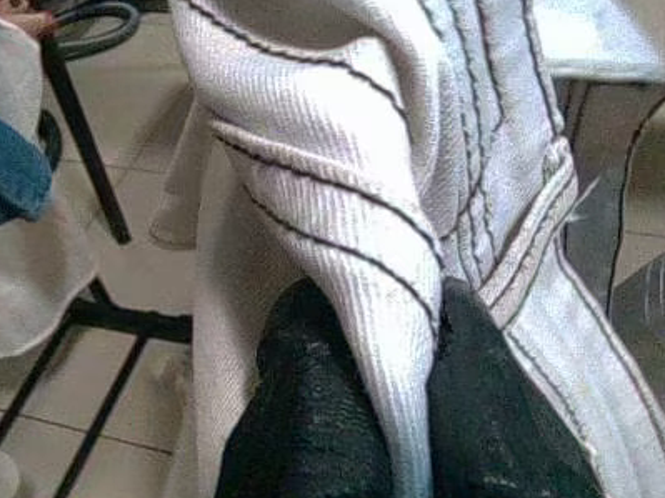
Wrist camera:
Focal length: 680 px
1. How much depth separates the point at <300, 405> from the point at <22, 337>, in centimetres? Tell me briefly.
84.1 cm, approximately.
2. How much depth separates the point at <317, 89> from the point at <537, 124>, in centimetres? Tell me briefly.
4.6 cm, approximately.
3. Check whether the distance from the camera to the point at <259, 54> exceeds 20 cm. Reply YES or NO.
NO
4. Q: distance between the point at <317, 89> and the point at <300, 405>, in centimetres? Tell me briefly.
I'd say 3.7 cm.
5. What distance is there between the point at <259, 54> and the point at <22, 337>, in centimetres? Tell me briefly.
It comes to 92.6 cm.
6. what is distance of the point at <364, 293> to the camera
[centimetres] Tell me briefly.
Its depth is about 6.8 cm.
